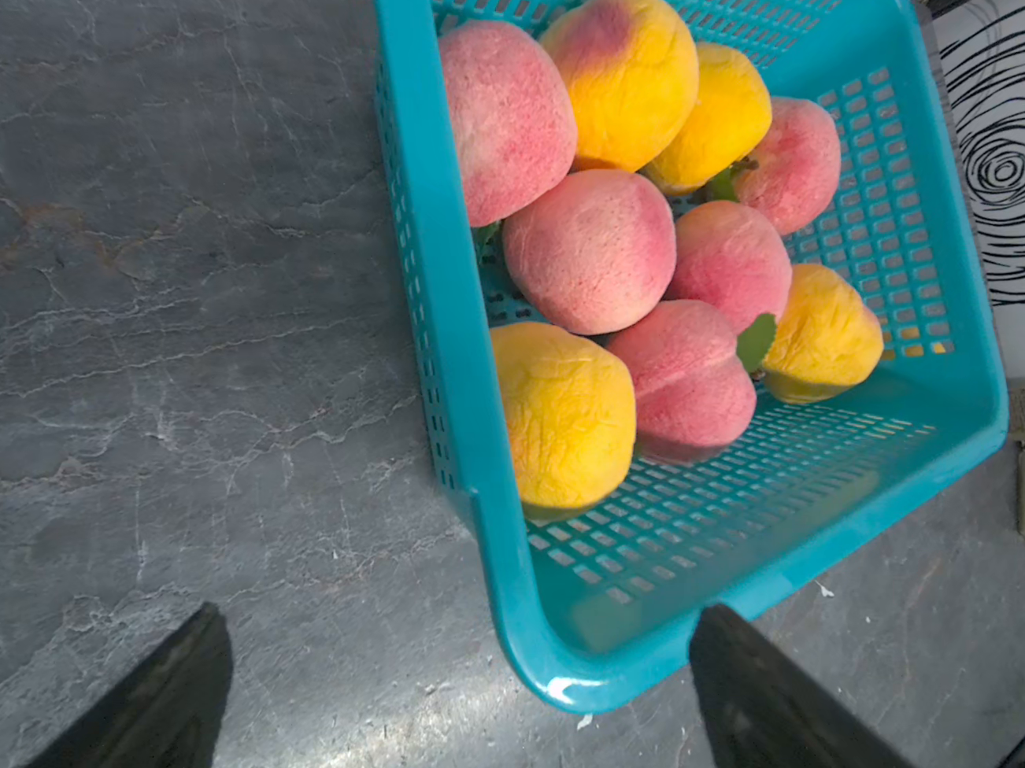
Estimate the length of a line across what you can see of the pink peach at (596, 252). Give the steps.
Real span ≈ 7.3 cm
Opposite edges: (528, 300), (667, 203)
Span in the image = sqrt((667 - 528)^2 + (300 - 203)^2) = 169 px
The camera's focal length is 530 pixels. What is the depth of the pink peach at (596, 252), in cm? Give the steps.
Distance = focal length * real span / span in the image = 530 * 7.3 / 169 = 22.9 cm
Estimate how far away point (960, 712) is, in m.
0.426
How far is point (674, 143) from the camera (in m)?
0.286
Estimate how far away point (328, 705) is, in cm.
20.5
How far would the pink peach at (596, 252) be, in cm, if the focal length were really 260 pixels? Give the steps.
Distance = focal length * real span / span in the image = 260 * 7.3 / 169 = 11.2 cm
